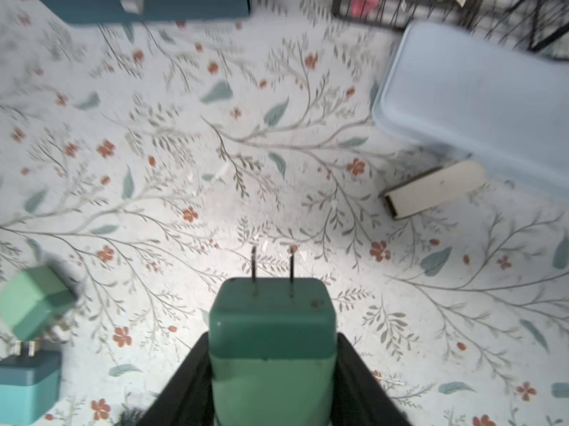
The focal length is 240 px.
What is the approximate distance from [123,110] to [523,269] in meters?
0.399

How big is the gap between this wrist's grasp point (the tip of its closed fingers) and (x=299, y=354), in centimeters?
2.4

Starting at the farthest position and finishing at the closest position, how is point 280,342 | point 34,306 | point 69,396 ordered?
1. point 69,396
2. point 34,306
3. point 280,342

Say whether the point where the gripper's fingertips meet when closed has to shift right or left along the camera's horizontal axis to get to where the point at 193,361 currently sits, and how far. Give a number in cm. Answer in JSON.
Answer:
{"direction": "left", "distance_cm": 2.7}

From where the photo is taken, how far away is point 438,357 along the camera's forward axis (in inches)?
8.53

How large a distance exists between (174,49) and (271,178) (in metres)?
0.155

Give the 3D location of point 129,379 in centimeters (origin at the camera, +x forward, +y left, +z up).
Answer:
(21.7, 14.2, -14.3)

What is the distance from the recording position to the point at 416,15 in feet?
0.749

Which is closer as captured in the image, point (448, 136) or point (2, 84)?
point (448, 136)

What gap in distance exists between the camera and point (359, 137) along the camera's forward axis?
0.743 ft

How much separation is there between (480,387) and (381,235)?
0.483ft

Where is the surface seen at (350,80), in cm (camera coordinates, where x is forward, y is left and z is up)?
(23.0, -6.3, 11.9)

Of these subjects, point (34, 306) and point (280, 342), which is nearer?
point (280, 342)

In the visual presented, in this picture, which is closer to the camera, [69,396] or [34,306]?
[34,306]

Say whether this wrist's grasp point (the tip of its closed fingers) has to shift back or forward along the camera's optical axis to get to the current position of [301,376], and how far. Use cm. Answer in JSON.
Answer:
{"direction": "back", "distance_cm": 2.0}

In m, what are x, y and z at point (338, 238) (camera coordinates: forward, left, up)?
(0.222, -0.049, -0.022)

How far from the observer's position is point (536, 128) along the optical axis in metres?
0.199

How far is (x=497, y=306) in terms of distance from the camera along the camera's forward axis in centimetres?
21.9

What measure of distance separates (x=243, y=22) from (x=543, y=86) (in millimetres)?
267

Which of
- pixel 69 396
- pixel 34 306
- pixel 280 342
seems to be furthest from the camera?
pixel 69 396

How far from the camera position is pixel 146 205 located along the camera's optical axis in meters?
0.225

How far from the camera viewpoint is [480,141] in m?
0.198

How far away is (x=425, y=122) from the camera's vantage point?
0.200 metres

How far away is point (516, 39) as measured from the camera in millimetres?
230

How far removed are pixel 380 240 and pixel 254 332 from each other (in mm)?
177

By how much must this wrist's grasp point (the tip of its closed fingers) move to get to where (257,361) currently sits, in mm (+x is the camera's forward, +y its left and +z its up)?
(-22, 6, 7)

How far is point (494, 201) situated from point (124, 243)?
34.5 cm
